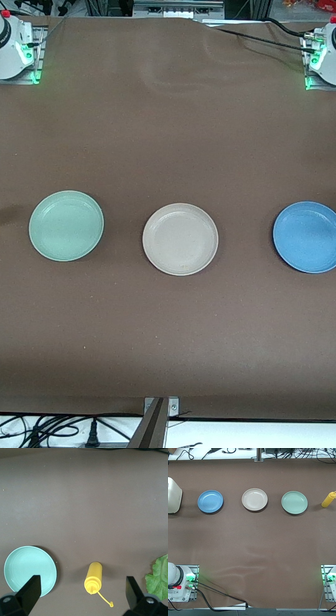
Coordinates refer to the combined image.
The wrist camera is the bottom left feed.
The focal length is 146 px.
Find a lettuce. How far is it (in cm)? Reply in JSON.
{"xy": [162, 578], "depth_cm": 50.6}
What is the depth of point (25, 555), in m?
0.538
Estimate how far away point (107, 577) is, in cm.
53.5
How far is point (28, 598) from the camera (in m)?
0.121
